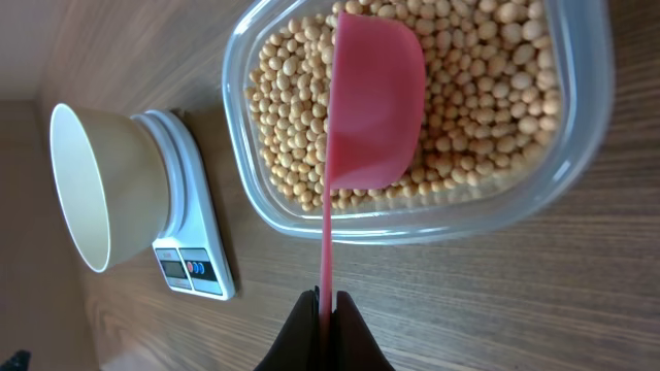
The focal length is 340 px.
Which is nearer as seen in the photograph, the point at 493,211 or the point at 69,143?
the point at 493,211

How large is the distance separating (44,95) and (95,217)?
25.30 inches

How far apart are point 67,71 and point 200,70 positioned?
19.65 inches

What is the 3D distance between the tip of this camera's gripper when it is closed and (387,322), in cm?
15.5

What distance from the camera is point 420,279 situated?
0.208 metres

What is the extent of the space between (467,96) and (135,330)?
0.736 metres

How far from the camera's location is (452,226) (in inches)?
4.64

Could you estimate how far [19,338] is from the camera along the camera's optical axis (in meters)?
0.850

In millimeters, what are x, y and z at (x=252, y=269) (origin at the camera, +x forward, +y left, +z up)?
(331, 74, -84)

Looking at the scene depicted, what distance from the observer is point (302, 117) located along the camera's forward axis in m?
0.165

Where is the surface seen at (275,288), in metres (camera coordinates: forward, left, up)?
(0.310, 0.047, -0.096)

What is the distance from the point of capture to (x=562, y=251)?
0.155 meters

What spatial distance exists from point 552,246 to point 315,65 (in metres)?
0.142

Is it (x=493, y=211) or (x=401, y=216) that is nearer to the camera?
(x=493, y=211)

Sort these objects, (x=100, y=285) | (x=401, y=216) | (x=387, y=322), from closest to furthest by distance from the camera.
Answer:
(x=401, y=216) → (x=387, y=322) → (x=100, y=285)

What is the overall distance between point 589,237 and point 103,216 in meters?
0.457

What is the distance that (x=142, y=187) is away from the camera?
0.986ft

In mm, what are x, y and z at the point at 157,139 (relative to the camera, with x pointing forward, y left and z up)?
(330, 168, 45)

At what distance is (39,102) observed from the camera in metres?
0.859

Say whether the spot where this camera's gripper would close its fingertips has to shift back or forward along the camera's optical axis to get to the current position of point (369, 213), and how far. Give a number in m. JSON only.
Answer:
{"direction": "forward", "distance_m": 0.054}

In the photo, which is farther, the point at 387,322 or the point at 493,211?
the point at 387,322

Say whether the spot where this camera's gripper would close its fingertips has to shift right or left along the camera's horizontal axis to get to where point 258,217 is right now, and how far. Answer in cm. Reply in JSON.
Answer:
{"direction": "left", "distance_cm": 6.3}

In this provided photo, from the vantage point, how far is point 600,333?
15.1 cm

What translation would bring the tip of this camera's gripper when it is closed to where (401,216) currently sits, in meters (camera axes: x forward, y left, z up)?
(0.041, -0.031, 0.022)

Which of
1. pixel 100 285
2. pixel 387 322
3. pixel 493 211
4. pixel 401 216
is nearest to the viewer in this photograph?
pixel 493 211

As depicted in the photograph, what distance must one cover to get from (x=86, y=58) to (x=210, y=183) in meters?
0.408

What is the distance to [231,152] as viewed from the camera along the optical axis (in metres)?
0.319
